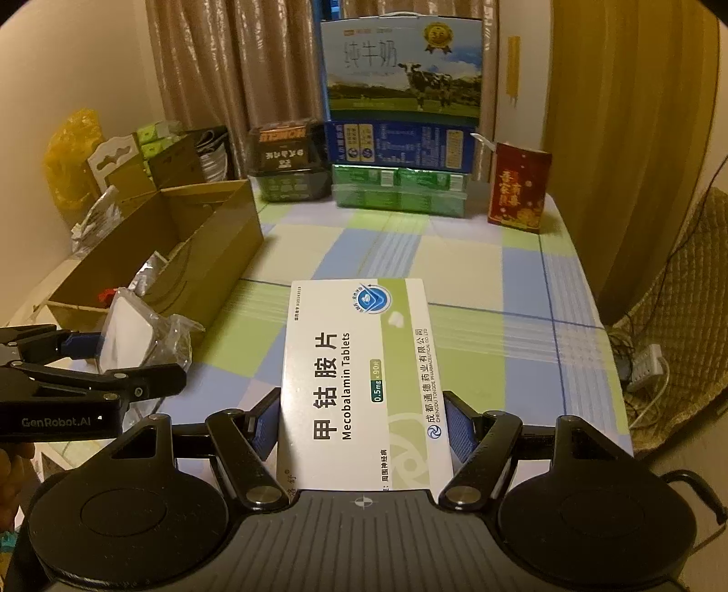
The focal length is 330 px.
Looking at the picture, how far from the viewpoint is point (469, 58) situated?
0.408 metres

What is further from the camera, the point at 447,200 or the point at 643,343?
the point at 643,343

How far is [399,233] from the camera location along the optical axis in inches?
23.80

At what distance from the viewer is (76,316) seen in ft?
1.045

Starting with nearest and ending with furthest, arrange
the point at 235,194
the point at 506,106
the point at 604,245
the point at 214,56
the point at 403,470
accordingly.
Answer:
the point at 403,470
the point at 235,194
the point at 604,245
the point at 506,106
the point at 214,56

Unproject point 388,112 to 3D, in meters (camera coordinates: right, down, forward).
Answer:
(0.044, -0.358, 0.525)

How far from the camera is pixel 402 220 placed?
638mm

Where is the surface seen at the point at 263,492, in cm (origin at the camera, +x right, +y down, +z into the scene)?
(-1.9, 3.4, 5.8)

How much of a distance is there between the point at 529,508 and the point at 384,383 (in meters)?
0.083

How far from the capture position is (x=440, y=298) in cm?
47.8

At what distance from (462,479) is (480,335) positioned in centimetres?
38.6

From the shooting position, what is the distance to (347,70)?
48.1 centimetres

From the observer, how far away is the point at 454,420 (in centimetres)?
11.7

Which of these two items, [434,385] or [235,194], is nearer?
[434,385]

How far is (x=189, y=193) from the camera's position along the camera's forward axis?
551 millimetres

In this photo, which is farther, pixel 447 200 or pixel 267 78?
pixel 267 78

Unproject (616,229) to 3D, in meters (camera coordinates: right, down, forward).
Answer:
(0.692, -0.235, 0.722)

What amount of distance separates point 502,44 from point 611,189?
2.771ft

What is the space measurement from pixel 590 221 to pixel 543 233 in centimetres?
30.5

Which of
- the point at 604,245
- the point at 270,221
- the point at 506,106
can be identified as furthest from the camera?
the point at 506,106

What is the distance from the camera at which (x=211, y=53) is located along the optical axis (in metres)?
1.248

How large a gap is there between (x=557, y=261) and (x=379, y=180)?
364 mm

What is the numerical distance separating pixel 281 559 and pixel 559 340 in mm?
458
